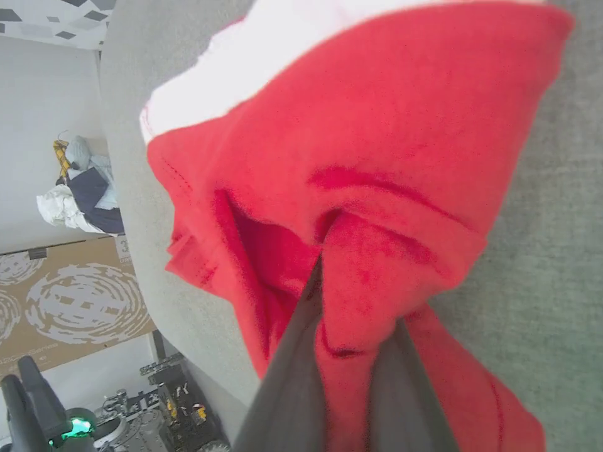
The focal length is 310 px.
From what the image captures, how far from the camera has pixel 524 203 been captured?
81 millimetres

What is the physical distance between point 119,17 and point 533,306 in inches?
16.14

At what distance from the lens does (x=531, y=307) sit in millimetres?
86

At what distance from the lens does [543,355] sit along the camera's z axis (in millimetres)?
86

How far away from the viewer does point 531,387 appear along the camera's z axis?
9.0 centimetres

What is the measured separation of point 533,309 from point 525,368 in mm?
21

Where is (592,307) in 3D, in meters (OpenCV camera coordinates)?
(0.078, 0.022, 0.074)

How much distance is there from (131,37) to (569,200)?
13.99 inches

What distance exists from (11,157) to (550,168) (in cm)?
180.2

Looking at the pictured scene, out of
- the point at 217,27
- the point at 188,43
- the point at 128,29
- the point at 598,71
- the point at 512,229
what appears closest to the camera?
the point at 598,71

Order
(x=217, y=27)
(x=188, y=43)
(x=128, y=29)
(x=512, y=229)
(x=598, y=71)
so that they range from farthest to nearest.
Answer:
1. (x=128, y=29)
2. (x=188, y=43)
3. (x=217, y=27)
4. (x=512, y=229)
5. (x=598, y=71)

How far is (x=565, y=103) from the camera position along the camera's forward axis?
70 mm

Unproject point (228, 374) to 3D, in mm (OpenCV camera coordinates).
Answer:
(-62, 129, 277)

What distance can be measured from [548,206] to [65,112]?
5.797 feet

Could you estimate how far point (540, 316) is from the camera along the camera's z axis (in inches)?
3.31

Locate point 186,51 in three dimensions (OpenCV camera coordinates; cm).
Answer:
(-7.5, -11.5, 21.2)

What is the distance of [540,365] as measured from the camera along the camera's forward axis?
8.7 cm

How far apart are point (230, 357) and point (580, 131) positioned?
267 millimetres

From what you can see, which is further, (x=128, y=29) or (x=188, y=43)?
(x=128, y=29)

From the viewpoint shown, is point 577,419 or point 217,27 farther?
point 217,27

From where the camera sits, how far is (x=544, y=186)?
77mm

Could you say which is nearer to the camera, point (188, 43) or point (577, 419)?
point (577, 419)

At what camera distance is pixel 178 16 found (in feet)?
0.703
